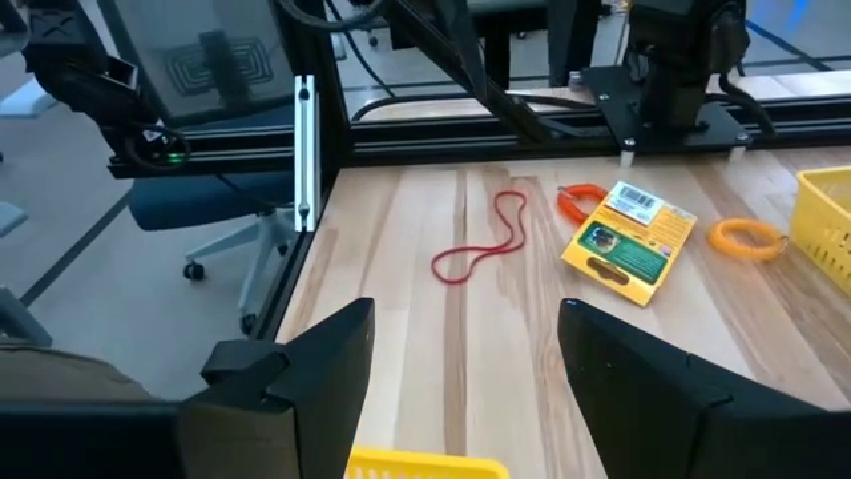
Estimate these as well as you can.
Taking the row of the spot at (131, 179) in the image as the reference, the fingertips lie below it.
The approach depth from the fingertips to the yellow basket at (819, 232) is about 197 mm.
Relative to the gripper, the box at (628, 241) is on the right.
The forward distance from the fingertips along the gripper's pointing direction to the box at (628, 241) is 222 mm.
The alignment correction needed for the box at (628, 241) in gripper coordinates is 149 mm right and 64 mm down.
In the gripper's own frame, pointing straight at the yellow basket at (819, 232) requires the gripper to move down.
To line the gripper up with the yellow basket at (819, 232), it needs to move 274 mm right.
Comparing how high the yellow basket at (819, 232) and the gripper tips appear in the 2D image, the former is higher.
